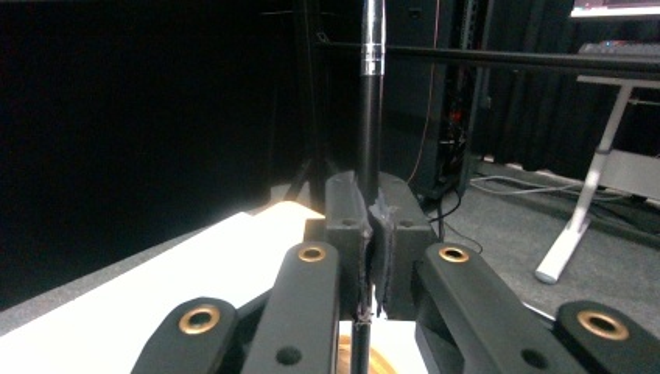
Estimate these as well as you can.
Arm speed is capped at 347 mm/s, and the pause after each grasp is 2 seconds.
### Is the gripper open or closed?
Closed on a thin object

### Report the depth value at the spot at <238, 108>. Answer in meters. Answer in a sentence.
In camera coordinates, the spot at <238, 108> has a depth of 1.17 meters.

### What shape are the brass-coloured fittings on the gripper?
Round rings

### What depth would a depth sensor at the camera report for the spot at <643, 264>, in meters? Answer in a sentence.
The picture puts the spot at <643, 264> at a depth of 1.29 meters.

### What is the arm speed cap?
347 mm/s

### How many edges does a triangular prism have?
Nine

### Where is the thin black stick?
The thin black stick is between the gripper's fingers.

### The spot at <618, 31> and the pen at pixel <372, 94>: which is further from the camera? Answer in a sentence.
Between the spot at <618, 31> and the pen at pixel <372, 94>, the greater distance from the camera belongs to the spot at <618, 31>.

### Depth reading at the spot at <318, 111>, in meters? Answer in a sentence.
The spot at <318, 111> has a depth from the camera of 1.36 meters.

